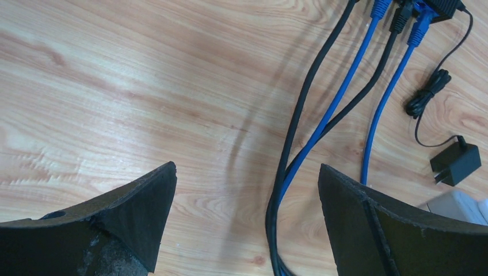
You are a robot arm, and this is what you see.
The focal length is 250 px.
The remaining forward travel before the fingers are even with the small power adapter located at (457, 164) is 8.7 cm.
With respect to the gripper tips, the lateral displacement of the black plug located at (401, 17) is 15.2 cm right.
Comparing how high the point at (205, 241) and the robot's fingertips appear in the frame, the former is lower.
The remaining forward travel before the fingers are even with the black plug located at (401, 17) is 16.7 cm.
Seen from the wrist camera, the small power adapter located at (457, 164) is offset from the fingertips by 25.8 cm right.
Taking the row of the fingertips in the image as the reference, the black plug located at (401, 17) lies above it.
